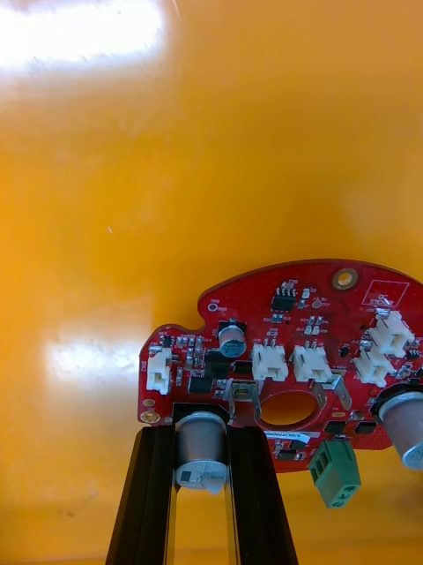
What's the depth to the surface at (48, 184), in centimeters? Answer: 9.5 centimeters
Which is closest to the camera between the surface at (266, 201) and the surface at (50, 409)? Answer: the surface at (266, 201)
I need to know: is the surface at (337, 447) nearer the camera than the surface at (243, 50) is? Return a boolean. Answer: false
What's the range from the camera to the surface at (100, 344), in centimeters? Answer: 11.8 centimeters
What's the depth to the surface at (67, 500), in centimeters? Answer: 15.2 centimeters
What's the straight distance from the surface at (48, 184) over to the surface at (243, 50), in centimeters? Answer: 6.2 centimeters
